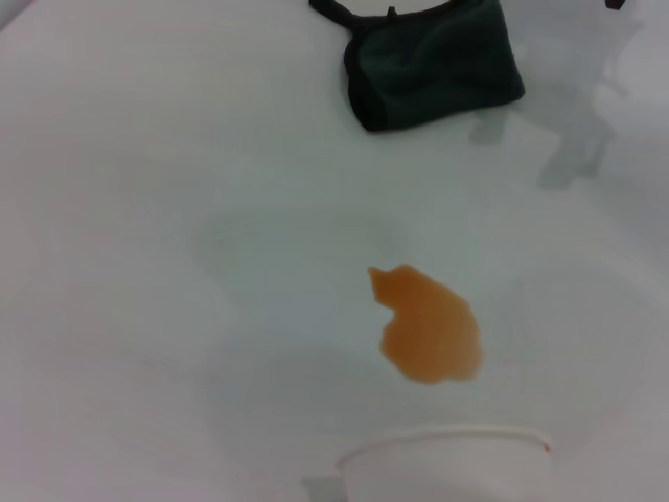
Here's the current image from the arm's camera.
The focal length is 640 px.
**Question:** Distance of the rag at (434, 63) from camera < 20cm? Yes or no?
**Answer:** no

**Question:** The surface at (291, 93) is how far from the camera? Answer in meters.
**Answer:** Roughly 0.401m from the viewpoint.

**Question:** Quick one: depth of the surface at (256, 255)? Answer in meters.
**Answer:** Looks like 0.322m.

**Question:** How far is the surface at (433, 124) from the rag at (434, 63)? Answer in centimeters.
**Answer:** Looks like 4.0cm.

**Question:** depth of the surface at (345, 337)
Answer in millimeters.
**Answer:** Roughly 296mm.

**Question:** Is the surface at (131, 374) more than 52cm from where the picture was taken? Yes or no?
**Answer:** no

